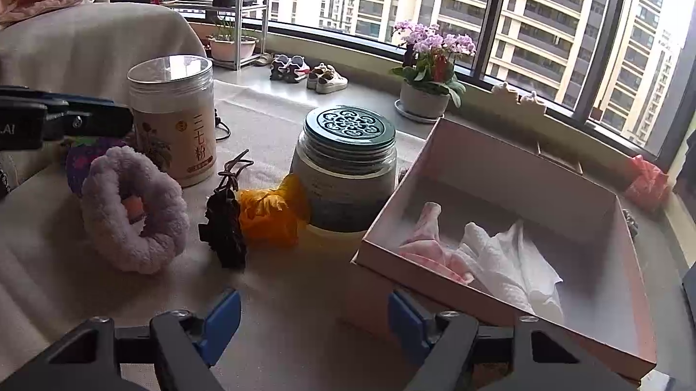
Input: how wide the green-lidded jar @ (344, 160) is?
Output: Somewhere near 0.075 m.
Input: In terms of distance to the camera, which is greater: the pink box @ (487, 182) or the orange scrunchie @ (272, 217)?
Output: Farther: the pink box
